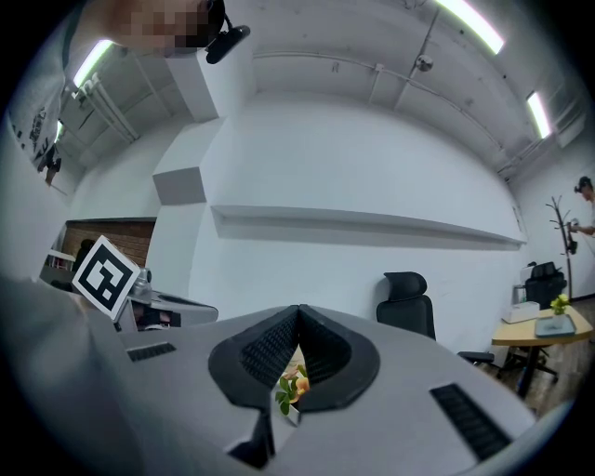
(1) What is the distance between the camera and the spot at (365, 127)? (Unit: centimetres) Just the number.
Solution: 100.2
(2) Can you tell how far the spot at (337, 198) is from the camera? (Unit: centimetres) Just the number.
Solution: 76.1
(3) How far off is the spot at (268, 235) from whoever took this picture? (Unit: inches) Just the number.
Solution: 33.5
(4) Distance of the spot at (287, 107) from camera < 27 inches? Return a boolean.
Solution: false
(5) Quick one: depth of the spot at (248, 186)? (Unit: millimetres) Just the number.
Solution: 771
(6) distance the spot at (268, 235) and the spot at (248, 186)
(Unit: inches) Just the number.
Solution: 12.5
